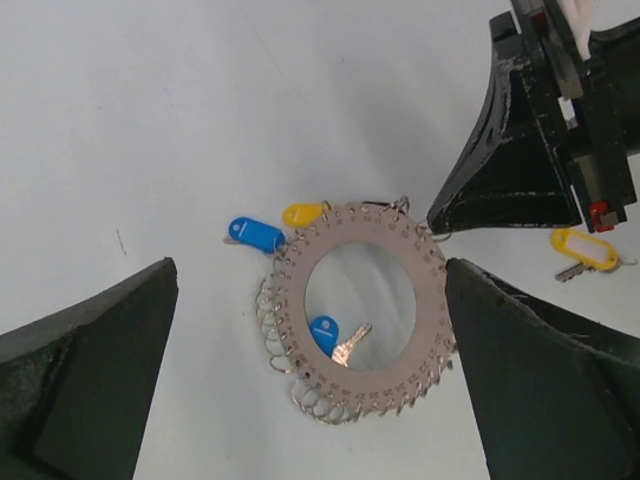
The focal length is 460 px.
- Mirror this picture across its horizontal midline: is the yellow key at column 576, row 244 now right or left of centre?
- Right.
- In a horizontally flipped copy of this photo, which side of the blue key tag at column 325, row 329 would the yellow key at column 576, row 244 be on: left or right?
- Left.
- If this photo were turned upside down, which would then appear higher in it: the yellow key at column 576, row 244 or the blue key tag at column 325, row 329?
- The blue key tag.
